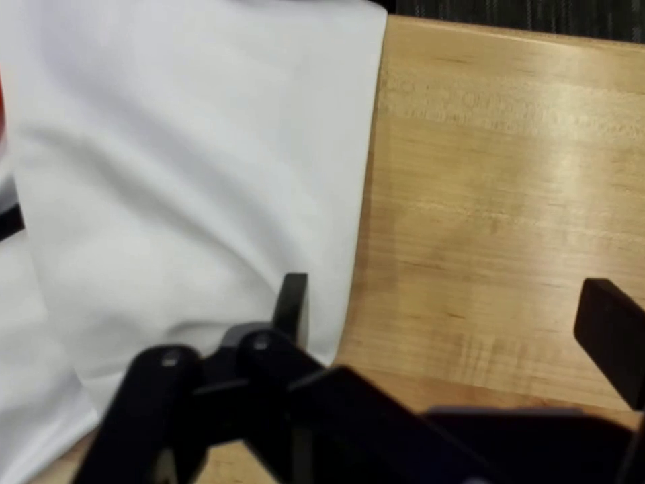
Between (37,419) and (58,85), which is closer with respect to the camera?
(58,85)

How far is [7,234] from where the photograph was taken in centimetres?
25.5

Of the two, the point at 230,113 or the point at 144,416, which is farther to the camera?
the point at 230,113

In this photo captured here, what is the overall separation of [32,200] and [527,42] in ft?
0.818

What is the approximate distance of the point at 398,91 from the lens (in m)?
0.254

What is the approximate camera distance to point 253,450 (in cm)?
11.3

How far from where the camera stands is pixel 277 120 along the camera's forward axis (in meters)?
0.251

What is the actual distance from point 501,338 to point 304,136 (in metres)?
0.146

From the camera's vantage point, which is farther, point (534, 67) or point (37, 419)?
point (37, 419)

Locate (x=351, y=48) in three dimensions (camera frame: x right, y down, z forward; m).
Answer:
(0.015, -0.100, 0.253)

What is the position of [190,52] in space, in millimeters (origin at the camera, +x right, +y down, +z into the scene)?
(-65, -94, 250)

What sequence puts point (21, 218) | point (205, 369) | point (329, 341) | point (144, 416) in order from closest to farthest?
point (144, 416) → point (205, 369) → point (329, 341) → point (21, 218)

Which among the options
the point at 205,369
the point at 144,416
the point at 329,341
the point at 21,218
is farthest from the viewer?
the point at 21,218

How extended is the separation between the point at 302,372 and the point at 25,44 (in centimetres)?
23.0

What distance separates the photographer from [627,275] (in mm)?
242

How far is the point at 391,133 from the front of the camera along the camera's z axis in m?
0.256

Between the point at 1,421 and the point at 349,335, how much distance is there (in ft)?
0.590

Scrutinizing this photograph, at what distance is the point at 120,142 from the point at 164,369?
0.156 metres

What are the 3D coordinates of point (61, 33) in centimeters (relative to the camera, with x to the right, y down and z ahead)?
(-12.5, -10.0, 24.6)

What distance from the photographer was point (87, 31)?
247mm

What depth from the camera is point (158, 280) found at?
0.235m

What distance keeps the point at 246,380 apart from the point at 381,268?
16.0 centimetres

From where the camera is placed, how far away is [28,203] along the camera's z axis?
0.768 ft
